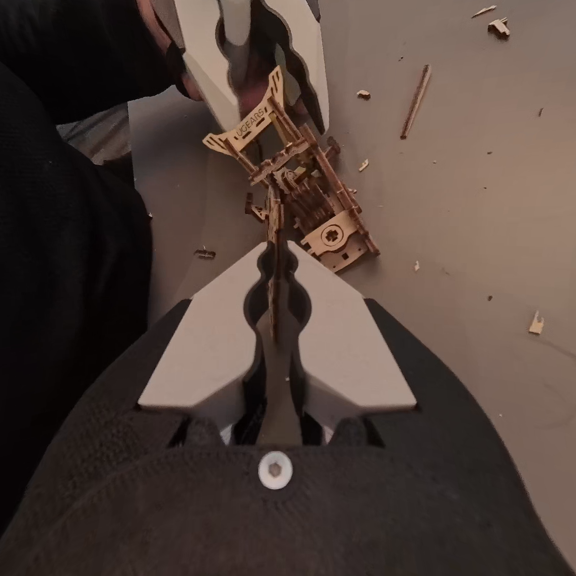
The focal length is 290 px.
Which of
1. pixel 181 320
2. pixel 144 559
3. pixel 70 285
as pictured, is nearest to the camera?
pixel 144 559

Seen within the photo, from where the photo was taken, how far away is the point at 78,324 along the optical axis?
180mm

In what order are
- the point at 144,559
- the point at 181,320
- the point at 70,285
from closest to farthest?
the point at 144,559
the point at 181,320
the point at 70,285

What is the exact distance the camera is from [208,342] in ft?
0.260

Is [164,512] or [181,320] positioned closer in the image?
[164,512]

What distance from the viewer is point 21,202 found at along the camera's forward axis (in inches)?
6.68

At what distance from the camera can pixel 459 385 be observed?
2.81 inches

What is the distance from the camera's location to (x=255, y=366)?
0.073 m

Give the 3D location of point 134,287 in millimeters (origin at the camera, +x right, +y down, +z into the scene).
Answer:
(-130, -1, 239)

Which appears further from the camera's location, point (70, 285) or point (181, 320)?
point (70, 285)

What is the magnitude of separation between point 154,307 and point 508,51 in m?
0.304

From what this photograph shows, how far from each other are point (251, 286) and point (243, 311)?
13 millimetres

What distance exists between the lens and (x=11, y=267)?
0.156m

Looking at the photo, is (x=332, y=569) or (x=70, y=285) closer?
(x=332, y=569)

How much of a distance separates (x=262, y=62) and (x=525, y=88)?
0.173 metres

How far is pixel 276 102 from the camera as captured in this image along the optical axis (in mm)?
144

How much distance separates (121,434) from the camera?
0.059 m

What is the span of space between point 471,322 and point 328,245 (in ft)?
0.262

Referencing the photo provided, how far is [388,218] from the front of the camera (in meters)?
0.172

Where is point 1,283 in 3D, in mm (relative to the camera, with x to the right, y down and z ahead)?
(-156, -3, 151)

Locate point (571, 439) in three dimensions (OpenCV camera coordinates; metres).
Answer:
(0.105, 0.056, 0.114)

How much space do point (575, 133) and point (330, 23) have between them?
22.8 cm

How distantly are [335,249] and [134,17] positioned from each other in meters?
0.266
